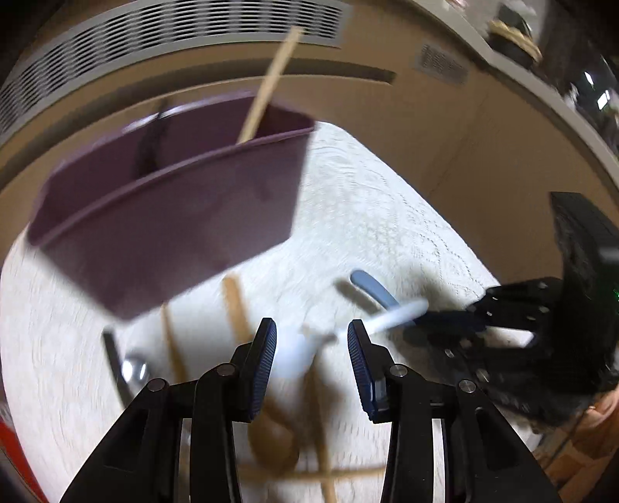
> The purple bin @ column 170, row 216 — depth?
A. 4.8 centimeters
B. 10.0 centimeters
B
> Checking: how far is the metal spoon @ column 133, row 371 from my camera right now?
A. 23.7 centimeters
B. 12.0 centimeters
B
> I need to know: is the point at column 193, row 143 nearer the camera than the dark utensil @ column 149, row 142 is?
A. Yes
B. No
B
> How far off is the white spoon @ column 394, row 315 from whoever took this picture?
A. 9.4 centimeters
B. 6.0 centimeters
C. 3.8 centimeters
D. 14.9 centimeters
D
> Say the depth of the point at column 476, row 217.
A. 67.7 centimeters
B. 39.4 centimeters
A
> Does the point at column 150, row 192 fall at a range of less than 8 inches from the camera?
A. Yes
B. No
A
